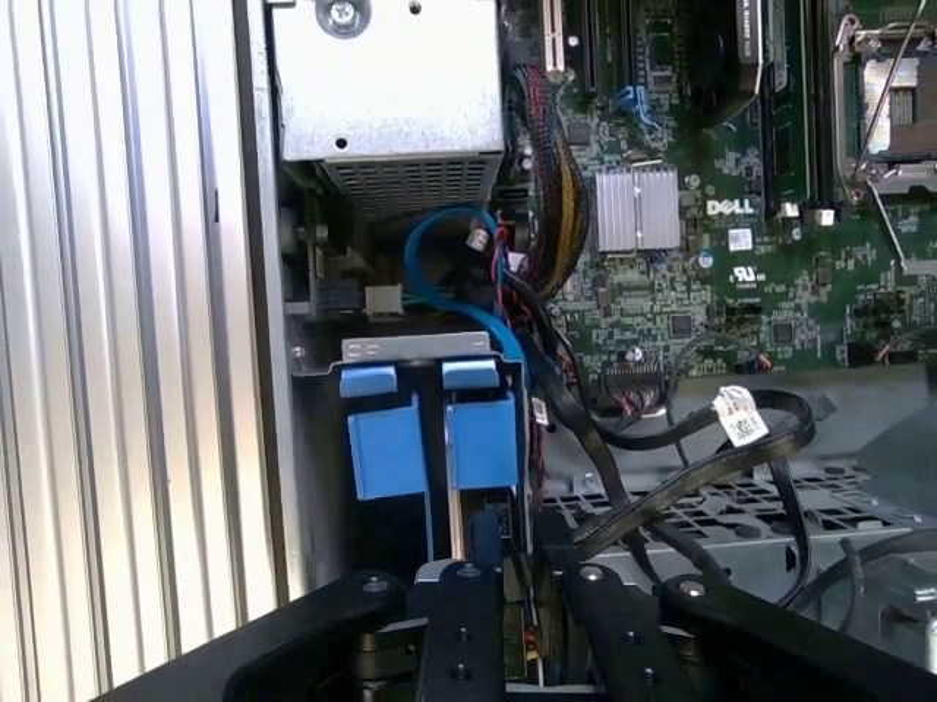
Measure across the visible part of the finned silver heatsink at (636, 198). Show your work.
Actual size ≈ 4.5 cm
Opposite edges: (635, 166), (639, 250)
Size in the image = sqrt((639 - 635)^2 + (250 - 166)^2) = 84 px
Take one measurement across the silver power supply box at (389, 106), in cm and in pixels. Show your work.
Actual size ≈ 6.2 cm
Opposite edges: (279, 113), (501, 100)
Size in the image = sqrt((501 - 279)^2 + (113 - 100)^2) = 222 px
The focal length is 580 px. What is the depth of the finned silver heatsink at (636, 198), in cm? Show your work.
Depth = focal length * actual size / size in the image = 580 * 4.5 / 84 = 31.1 cm
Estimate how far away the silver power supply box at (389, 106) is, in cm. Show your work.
Depth = focal length * actual size / size in the image = 580 * 6.2 / 222 = 16.2 cm
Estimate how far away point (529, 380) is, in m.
0.22
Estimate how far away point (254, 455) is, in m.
0.33
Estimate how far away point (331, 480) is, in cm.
21.9
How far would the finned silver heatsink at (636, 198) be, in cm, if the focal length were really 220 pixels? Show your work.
Depth = focal length * actual size / size in the image = 220 * 4.5 / 84 = 11.8 cm
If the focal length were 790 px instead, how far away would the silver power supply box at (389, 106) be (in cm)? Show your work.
Depth = focal length * actual size / size in the image = 790 * 6.2 / 222 = 22.1 cm
